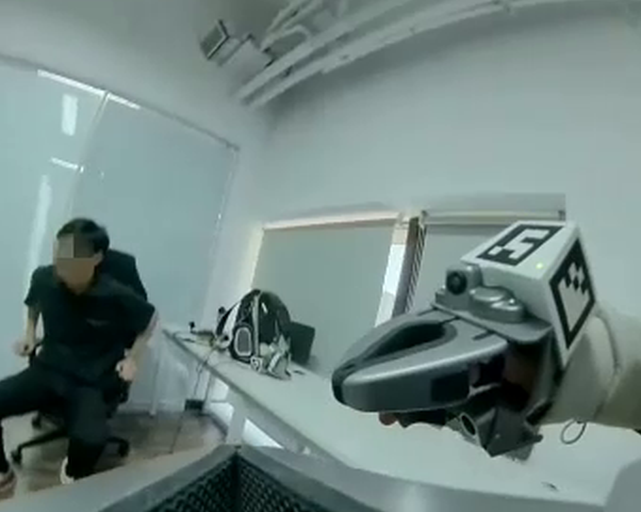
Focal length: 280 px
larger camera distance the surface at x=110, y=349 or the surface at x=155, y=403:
The surface at x=155, y=403
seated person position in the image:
x=68, y=352
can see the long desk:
1
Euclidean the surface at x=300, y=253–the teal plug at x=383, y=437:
Not in this picture
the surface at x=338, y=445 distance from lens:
747 mm
